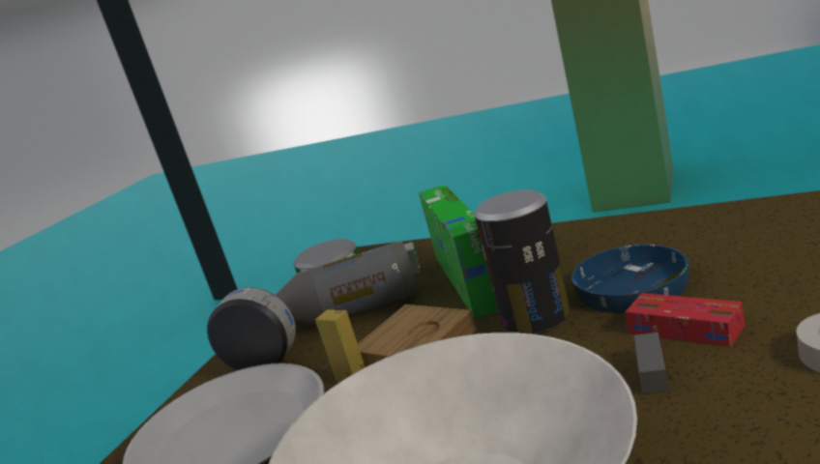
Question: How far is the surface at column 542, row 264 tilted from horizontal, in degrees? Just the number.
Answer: 90

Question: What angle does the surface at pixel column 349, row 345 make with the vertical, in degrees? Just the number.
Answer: 0

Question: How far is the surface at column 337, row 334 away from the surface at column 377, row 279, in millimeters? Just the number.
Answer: 143

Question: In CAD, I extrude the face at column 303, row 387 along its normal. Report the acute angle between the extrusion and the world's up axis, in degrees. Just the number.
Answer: 35

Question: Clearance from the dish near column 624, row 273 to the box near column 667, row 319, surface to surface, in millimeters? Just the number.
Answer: 5

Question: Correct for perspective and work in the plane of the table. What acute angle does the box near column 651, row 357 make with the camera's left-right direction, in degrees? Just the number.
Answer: 77

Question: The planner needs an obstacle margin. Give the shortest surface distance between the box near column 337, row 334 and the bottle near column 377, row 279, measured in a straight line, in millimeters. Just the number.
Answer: 103

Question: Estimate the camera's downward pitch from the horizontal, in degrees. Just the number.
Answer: 18

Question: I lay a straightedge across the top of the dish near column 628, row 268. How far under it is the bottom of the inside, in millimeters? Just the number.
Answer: 18

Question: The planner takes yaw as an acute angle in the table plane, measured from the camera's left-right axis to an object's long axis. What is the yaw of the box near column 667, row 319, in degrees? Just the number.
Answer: 40

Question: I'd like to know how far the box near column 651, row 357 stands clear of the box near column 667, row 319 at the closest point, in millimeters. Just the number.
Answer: 22

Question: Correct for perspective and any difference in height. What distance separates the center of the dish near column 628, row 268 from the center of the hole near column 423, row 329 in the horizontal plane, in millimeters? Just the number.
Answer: 205

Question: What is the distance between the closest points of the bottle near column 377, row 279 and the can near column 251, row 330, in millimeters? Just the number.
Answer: 29

